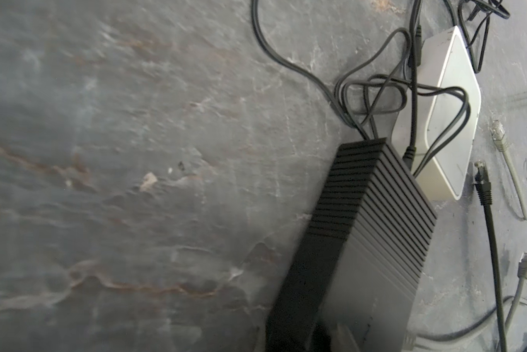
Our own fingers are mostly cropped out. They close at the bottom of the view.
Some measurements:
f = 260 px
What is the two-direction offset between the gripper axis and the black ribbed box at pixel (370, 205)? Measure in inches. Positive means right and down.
[+1.4, -1.3]

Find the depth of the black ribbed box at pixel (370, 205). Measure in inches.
4.4

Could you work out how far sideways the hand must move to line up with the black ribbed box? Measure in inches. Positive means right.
+1.4

